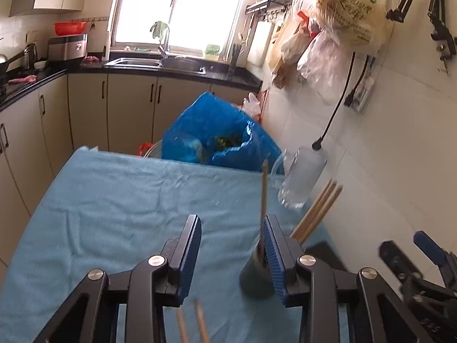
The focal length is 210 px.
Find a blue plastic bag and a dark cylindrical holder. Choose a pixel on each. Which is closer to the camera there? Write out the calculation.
Blue plastic bag: at (210, 117), depth: about 79.2 cm
Dark cylindrical holder: at (256, 280), depth: about 28.3 cm
Depths: 28.3 < 79.2
Closer to the camera: dark cylindrical holder
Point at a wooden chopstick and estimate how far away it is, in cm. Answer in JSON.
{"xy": [199, 313], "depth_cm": 26.4}
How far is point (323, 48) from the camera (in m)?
0.568
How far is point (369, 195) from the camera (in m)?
0.491
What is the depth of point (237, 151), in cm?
65.7
